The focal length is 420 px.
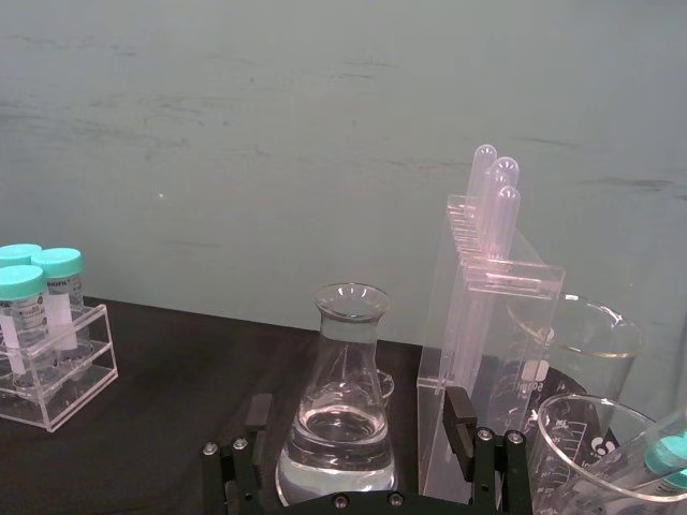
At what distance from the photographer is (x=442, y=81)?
60.8 cm

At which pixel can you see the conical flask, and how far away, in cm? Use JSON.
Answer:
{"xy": [347, 408], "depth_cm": 24.6}

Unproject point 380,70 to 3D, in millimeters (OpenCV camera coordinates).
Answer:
(57, -274, 613)

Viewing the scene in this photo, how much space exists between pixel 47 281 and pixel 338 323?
0.242 m

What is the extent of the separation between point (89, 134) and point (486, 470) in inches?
32.32

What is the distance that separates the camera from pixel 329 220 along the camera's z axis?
717 millimetres

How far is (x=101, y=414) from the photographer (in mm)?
346

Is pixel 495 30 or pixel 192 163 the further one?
pixel 192 163

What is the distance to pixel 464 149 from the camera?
0.638 meters

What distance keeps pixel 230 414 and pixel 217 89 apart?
1.679ft

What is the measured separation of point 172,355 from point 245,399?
0.103 m

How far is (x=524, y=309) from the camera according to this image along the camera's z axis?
8.41 inches

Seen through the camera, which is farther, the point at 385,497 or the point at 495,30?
the point at 495,30

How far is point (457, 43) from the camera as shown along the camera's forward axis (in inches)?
23.14

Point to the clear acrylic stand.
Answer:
(488, 353)

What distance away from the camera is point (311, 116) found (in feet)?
2.140

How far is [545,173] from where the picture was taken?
63.5 centimetres

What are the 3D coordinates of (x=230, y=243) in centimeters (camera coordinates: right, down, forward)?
(-20.2, -2.8, 76.8)

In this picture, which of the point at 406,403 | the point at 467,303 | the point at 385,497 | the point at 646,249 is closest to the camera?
the point at 385,497
